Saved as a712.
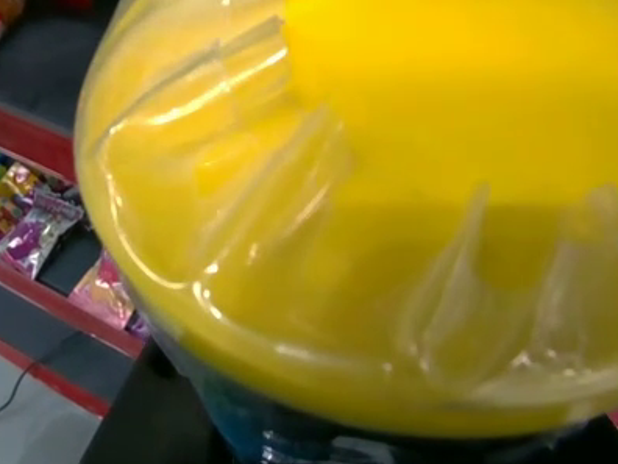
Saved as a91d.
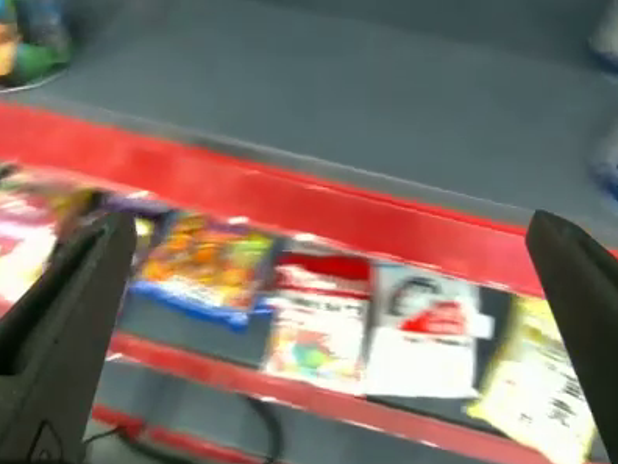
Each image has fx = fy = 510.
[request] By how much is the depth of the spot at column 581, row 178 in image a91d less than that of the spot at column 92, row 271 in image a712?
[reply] 522 millimeters
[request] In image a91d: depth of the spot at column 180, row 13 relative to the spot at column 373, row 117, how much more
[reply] 50 millimeters
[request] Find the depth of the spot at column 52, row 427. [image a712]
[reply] 1166 millimeters
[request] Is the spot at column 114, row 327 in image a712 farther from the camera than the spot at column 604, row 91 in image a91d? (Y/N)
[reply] Y
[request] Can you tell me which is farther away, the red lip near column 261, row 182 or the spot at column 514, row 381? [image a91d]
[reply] The spot at column 514, row 381
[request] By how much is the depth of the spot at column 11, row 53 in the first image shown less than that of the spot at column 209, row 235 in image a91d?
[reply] 208 millimeters
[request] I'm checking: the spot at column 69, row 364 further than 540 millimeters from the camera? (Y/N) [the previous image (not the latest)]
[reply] Y
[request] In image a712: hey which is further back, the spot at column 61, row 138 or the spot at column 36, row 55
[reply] The spot at column 36, row 55
